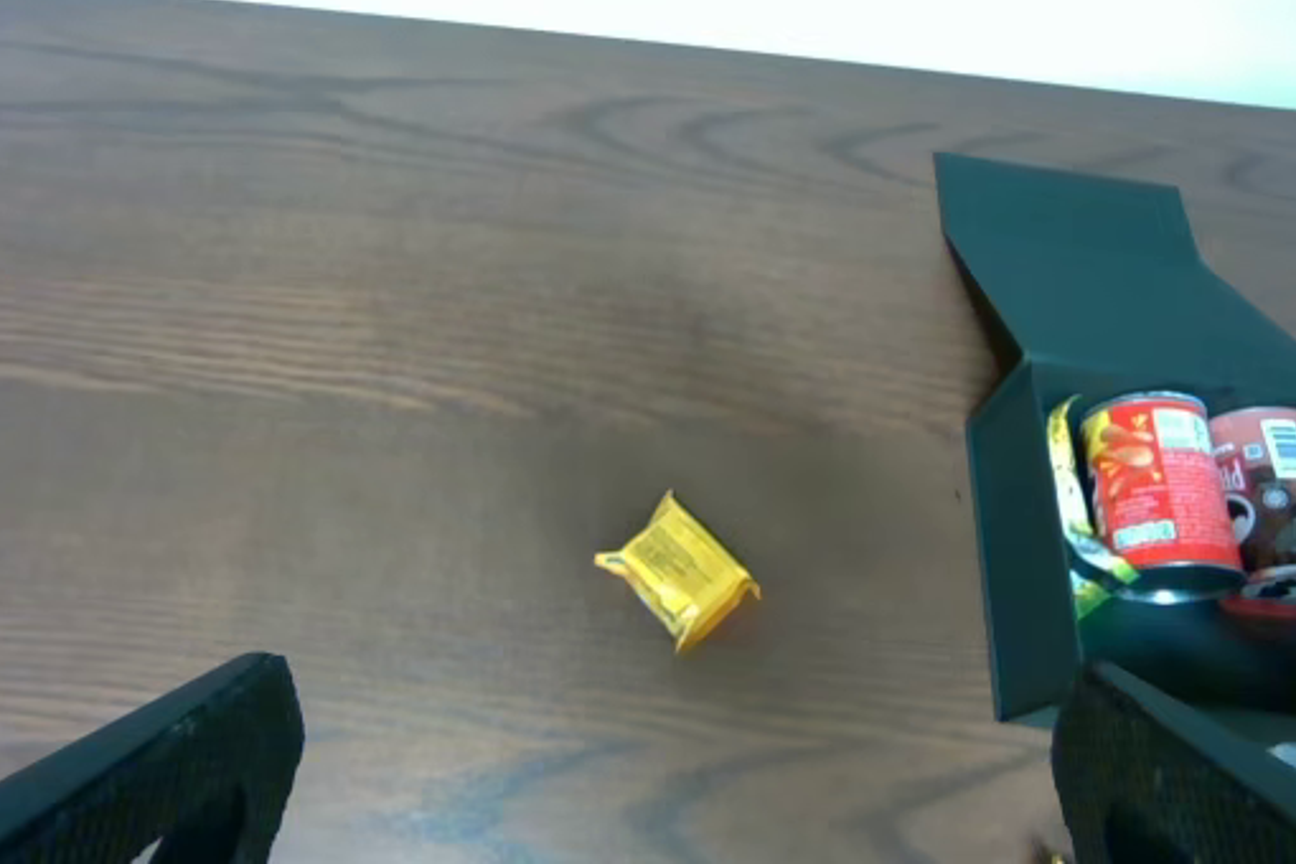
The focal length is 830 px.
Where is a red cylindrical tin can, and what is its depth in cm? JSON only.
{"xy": [1149, 448], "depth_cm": 44.9}
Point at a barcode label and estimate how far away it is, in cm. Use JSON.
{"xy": [1284, 440], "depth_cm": 45.7}
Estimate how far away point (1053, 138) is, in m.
0.661
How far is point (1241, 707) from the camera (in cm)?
44.7
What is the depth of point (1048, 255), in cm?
57.6
